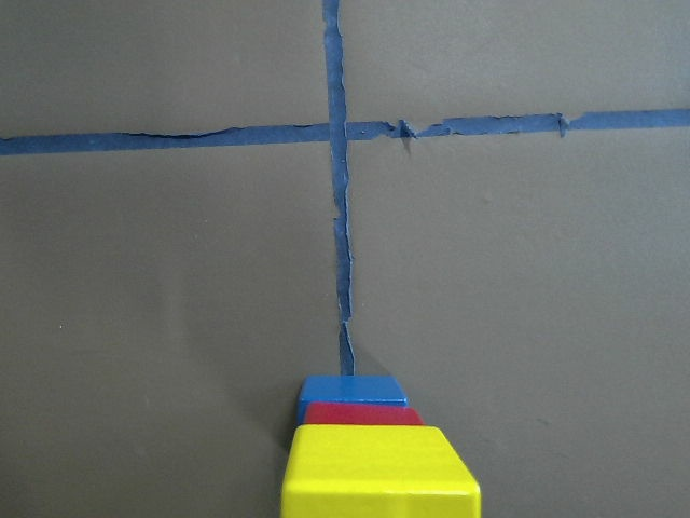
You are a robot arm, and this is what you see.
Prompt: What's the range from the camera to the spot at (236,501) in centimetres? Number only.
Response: 27.3

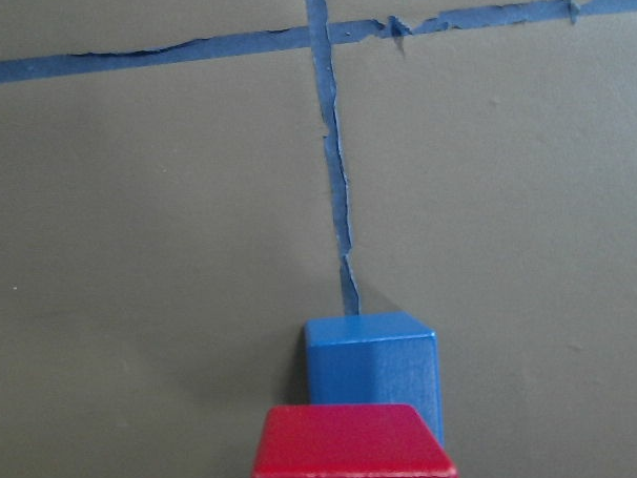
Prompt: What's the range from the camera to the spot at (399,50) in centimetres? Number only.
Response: 23.7

